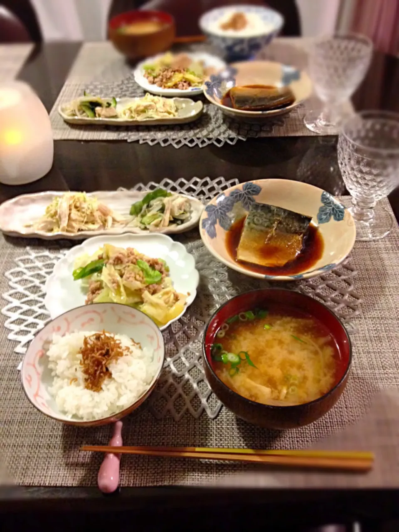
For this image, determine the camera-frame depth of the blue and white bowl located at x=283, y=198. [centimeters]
59.2 centimeters
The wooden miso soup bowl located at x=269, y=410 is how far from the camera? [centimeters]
40.3 centimeters
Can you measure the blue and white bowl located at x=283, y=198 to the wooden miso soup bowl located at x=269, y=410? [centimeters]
26.3 centimeters
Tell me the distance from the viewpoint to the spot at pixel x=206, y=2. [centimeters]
51.0 centimeters
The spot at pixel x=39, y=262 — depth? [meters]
0.588 meters
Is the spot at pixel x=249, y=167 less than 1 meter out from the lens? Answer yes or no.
yes
